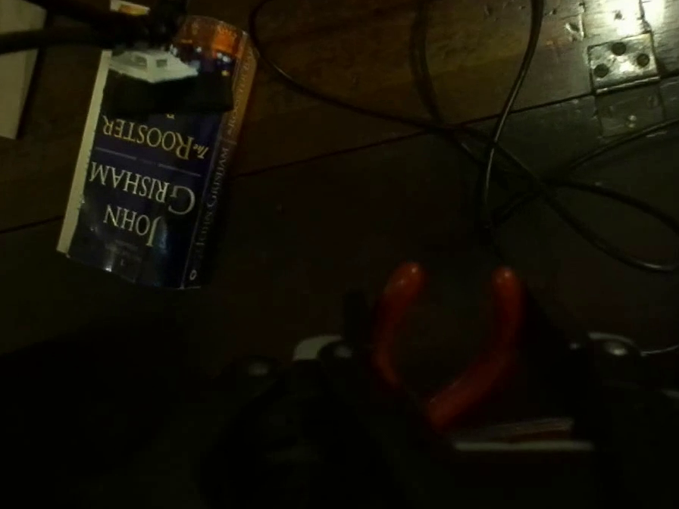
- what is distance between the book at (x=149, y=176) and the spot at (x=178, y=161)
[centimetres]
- 2.6 centimeters
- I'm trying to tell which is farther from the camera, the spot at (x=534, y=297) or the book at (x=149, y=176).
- The book at (x=149, y=176)
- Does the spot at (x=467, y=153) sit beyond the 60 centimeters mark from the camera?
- No
